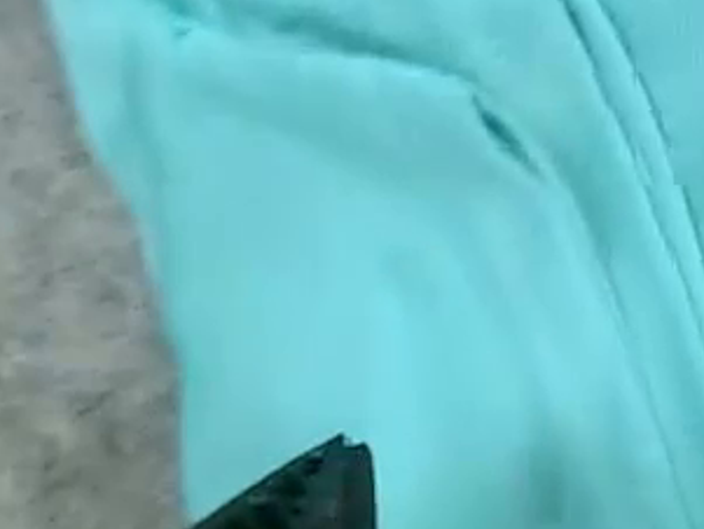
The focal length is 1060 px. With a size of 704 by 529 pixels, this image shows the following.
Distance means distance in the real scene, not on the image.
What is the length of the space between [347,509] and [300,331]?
0.059 metres

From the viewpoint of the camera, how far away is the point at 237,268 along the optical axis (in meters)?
0.177

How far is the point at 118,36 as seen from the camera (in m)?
0.161

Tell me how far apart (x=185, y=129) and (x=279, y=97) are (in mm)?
16

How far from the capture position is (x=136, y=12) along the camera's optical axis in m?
0.160

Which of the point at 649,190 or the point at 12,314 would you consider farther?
the point at 12,314

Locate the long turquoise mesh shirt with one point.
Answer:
(597, 160)

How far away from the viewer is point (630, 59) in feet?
0.513

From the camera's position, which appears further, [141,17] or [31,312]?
[31,312]

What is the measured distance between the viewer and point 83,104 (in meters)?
0.168

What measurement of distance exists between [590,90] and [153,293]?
0.079 meters

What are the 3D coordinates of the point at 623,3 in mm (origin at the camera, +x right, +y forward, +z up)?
(39, 153, 37)

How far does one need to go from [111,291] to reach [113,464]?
0.036 meters

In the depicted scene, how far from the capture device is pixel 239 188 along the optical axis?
170mm

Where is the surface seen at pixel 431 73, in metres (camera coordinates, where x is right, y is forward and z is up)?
(0.012, 0.157, 0.028)

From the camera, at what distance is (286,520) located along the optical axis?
11.4cm

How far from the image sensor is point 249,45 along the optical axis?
16.0 centimetres
